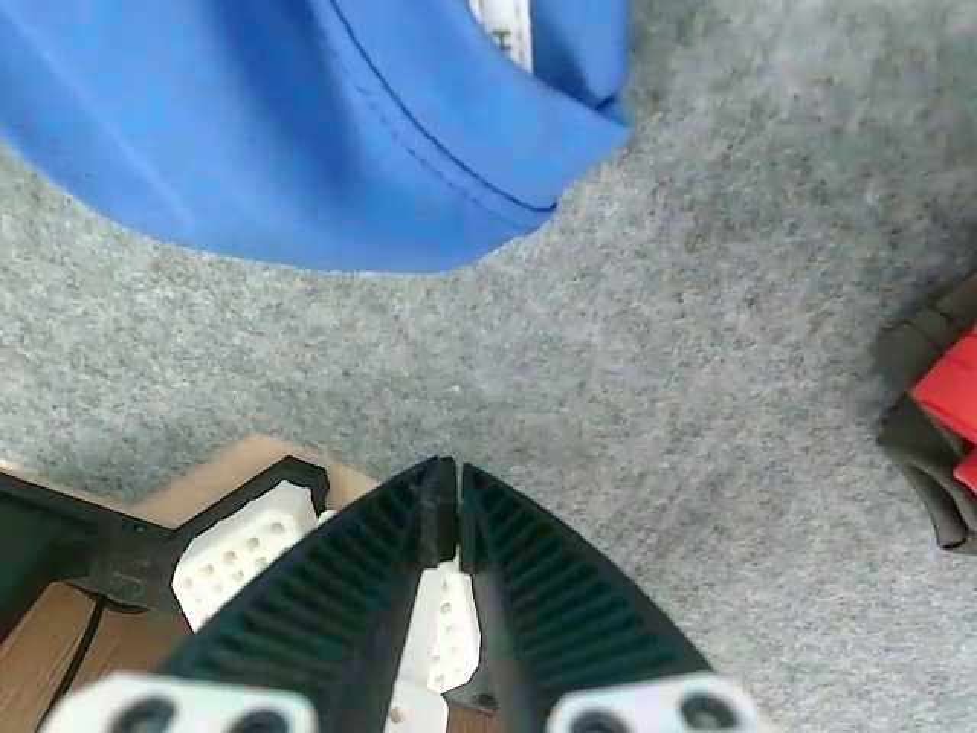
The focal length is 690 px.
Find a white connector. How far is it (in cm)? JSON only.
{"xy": [222, 561], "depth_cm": 22.4}
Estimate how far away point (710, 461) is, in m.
0.217
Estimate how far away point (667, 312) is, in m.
0.192
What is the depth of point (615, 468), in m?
0.219
